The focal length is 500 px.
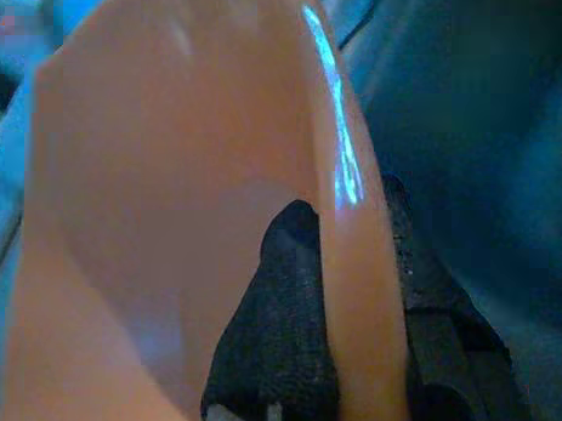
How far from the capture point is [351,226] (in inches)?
2.50

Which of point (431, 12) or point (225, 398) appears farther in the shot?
point (431, 12)

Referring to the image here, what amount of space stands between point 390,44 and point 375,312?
0.368 meters

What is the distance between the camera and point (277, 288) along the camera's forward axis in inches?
2.69

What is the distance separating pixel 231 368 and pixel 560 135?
1.322 ft

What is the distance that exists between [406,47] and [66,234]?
0.927ft

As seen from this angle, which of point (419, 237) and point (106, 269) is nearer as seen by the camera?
point (419, 237)

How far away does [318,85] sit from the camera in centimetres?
7.2

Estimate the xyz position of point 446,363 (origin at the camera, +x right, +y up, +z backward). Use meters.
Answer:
(0.020, -0.018, -0.059)

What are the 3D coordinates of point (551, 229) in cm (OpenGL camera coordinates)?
(19.9, -1.4, -35.2)

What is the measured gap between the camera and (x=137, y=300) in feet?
0.670

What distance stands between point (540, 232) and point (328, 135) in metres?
0.337

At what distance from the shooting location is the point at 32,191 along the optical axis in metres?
0.216

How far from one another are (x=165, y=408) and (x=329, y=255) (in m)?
0.150

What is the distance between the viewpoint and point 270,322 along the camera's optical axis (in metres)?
0.065

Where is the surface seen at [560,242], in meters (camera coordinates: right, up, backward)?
(0.200, -0.023, -0.344)

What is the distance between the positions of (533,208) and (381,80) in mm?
151

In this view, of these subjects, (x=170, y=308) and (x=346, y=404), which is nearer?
(x=346, y=404)

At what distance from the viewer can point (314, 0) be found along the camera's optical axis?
8.3 centimetres

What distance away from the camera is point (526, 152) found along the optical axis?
382mm

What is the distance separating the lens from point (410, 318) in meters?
0.063

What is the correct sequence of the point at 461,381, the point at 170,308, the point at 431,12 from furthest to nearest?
the point at 431,12 → the point at 170,308 → the point at 461,381

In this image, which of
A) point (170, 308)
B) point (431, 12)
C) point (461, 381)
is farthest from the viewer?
point (431, 12)
